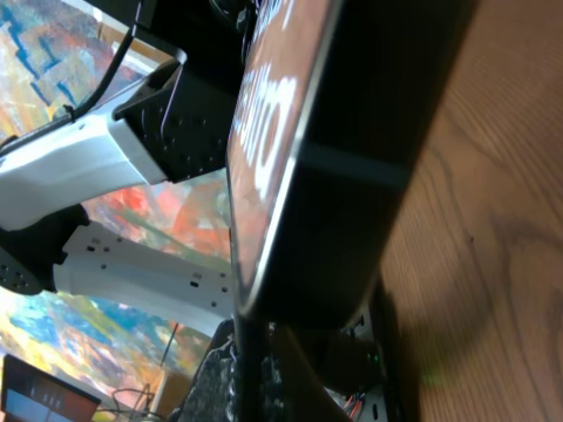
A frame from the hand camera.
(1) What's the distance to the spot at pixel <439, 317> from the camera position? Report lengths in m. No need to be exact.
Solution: Approximately 0.41 m
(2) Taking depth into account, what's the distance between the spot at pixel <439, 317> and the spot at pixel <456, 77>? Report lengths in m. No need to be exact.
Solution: Approximately 0.40 m
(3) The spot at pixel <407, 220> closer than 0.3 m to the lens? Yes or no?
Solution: No
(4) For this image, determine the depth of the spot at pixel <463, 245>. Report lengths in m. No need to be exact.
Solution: Approximately 0.43 m
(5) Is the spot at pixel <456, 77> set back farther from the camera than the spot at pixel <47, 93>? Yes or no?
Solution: No
